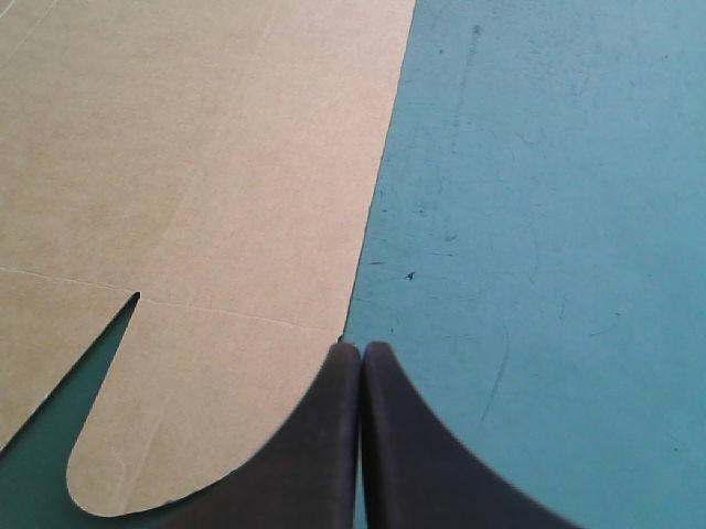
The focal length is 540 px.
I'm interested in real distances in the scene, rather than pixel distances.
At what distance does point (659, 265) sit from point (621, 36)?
0.197 m

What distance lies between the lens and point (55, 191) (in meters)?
0.295

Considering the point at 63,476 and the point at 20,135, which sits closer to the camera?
the point at 63,476

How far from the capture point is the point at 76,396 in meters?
0.237

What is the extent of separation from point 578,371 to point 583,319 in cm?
2.8

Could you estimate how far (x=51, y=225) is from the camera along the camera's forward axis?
0.283 meters

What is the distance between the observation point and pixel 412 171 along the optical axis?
31.8cm

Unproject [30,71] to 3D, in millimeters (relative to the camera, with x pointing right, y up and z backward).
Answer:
(-202, 105, -345)

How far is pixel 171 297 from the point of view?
0.265 metres

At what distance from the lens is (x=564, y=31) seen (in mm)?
399

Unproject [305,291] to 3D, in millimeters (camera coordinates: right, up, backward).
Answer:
(-23, -26, -270)

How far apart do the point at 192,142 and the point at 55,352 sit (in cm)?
13.6

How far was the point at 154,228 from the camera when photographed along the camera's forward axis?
286 mm

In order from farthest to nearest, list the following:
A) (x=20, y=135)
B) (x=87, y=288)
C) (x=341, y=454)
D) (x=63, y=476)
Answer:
(x=20, y=135) > (x=87, y=288) > (x=63, y=476) > (x=341, y=454)

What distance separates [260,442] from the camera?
0.230 meters

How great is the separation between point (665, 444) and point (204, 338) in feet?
0.688

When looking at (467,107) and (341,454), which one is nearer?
(341,454)
